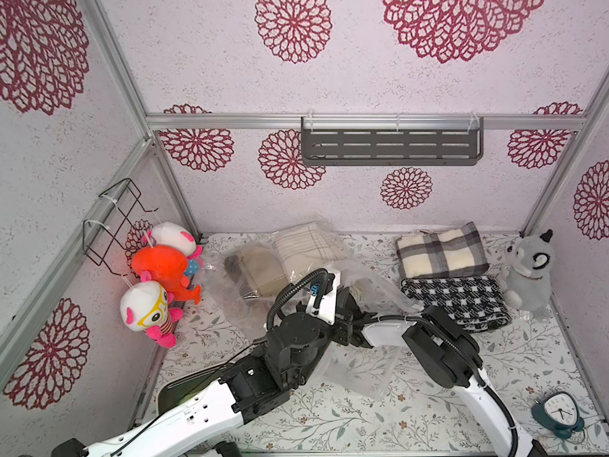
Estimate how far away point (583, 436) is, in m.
0.80
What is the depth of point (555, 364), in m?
0.93
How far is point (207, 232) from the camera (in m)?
1.26
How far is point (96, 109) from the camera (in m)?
0.79
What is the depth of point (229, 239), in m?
1.23
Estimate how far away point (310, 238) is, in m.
1.13
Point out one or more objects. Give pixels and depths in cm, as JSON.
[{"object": "grey cream plaid scarf", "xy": [459, 250], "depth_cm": 110.1}, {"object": "grey plush toy", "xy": [524, 278], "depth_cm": 96.2}, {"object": "white plush with yellow glasses", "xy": [146, 307], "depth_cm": 81.4}, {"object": "black wire basket", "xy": [106, 232], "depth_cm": 76.6}, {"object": "red octopus plush", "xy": [167, 267], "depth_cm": 89.6}]
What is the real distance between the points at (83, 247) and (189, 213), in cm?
51.3
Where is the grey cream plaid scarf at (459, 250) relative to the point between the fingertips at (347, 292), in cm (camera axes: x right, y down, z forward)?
35.4, -10.3, 41.8
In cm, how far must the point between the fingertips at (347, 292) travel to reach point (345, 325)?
11.3
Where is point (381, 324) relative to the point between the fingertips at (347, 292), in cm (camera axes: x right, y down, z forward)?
7.4, 7.4, 7.0
